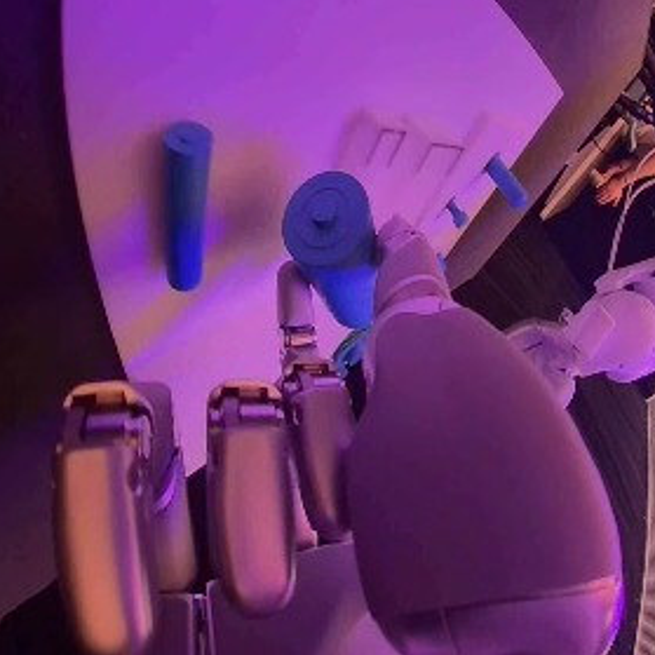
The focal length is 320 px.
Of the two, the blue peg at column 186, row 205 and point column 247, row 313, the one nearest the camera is the blue peg at column 186, row 205.
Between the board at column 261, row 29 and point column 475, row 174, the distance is 0.22 m.
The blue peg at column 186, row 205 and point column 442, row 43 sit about 0.12 m from each other.
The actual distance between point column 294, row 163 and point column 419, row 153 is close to 0.06 m.
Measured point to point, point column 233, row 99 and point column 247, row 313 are 0.11 m apart.
